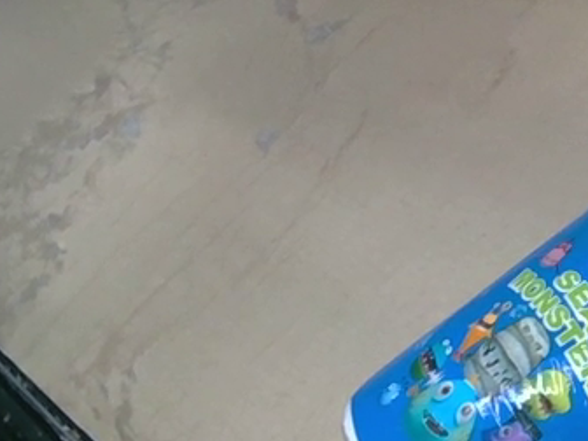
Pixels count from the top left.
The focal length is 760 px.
depth reading for the spot at (578, 266) ... 0.193 m.
the spot at (382, 109) farther than the spot at (532, 133) by ... 0.057 m.
sensor-to-spot at (174, 438) distance ... 0.386 m.
camera range to the spot at (13, 357) ... 0.477 m.
the spot at (200, 154) camera distance ... 0.459 m.
